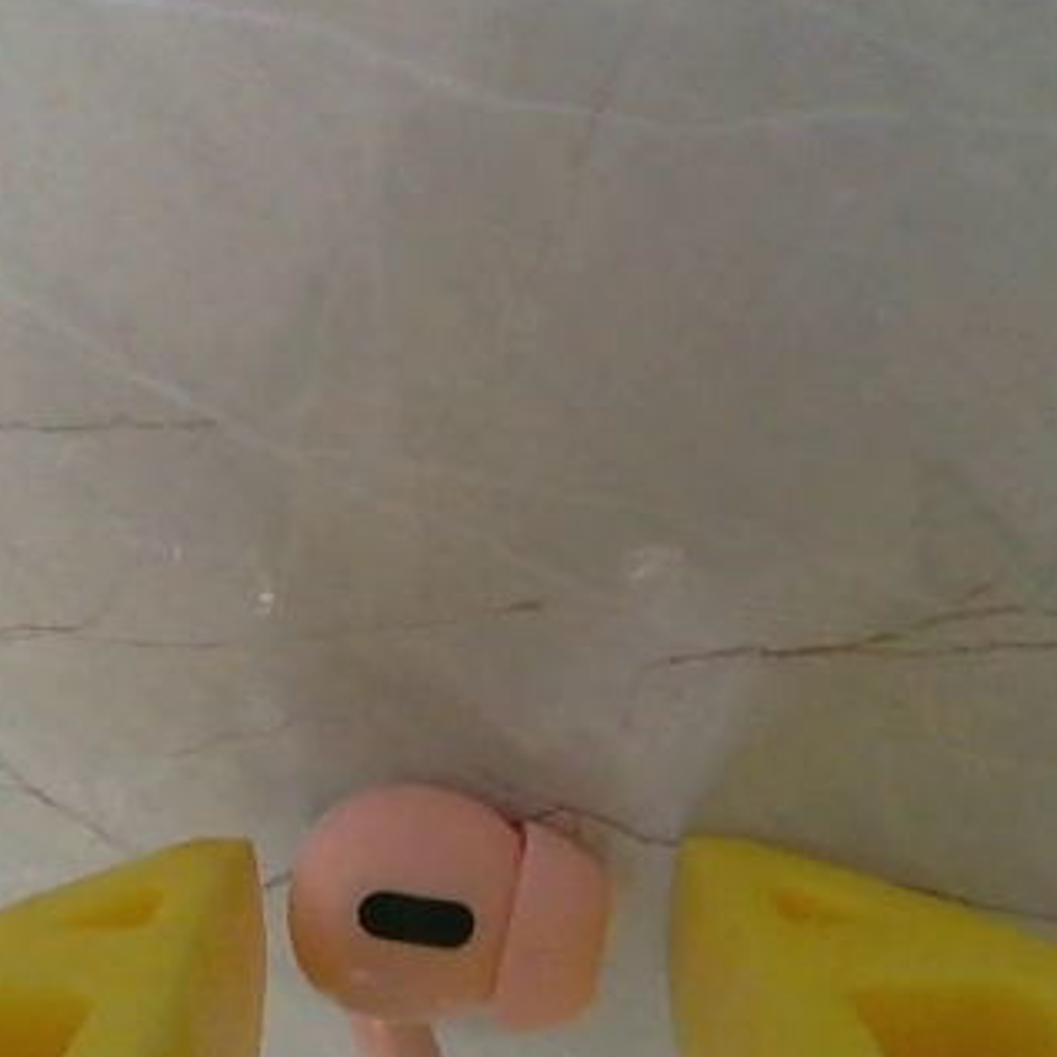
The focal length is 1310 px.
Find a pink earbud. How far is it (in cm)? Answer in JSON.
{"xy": [431, 908], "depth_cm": 8.8}
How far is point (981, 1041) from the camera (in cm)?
7.1
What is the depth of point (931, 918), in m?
0.075
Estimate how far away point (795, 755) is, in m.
0.084
